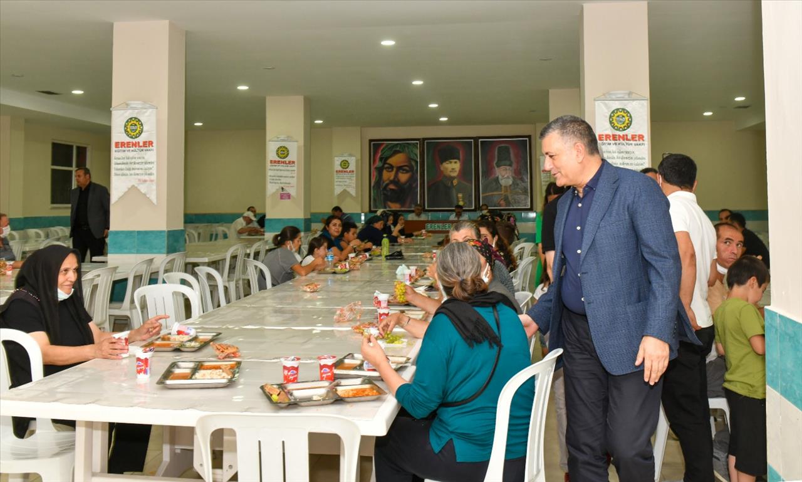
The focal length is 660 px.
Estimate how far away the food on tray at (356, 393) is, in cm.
193.8
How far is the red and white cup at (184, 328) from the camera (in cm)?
276.2
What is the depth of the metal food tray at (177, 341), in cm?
258.0
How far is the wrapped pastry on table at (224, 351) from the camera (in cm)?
244.9
